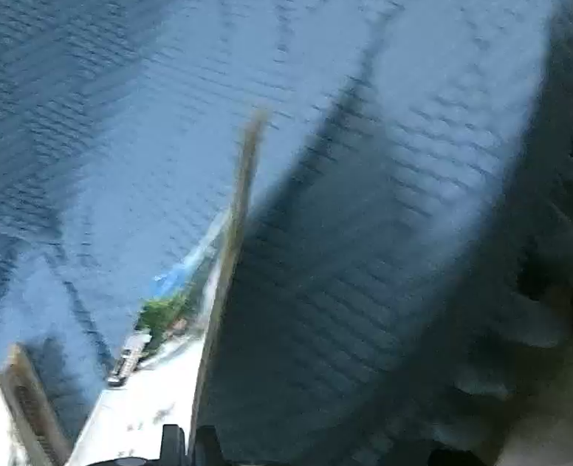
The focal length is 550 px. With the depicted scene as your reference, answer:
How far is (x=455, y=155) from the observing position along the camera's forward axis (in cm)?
23.9

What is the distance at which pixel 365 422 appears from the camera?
250mm

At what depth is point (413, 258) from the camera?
0.771 feet

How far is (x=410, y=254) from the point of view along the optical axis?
23.6cm

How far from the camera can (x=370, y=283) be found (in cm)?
24.3

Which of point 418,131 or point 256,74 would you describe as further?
point 256,74

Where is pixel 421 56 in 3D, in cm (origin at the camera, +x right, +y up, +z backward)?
(6.9, 8.7, -25.6)

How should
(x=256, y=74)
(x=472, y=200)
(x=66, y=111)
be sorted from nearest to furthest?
(x=472, y=200), (x=256, y=74), (x=66, y=111)

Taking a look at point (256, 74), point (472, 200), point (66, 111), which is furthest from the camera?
point (66, 111)

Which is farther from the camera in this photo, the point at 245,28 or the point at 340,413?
the point at 245,28

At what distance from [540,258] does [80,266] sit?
345mm

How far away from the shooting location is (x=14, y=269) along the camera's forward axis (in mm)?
509

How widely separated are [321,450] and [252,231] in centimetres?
11.8

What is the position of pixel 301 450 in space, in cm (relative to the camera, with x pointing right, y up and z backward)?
(0.9, -9.8, -23.7)

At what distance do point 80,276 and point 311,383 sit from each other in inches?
9.75

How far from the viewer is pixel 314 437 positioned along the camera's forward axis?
0.238m

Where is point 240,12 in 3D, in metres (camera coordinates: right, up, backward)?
(-0.028, 0.160, -0.375)

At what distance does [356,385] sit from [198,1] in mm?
345

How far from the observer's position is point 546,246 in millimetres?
313

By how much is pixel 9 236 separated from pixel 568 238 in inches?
18.65

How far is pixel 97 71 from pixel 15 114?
90 millimetres

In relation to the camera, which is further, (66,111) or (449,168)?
(66,111)

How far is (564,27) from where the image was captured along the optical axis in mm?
237
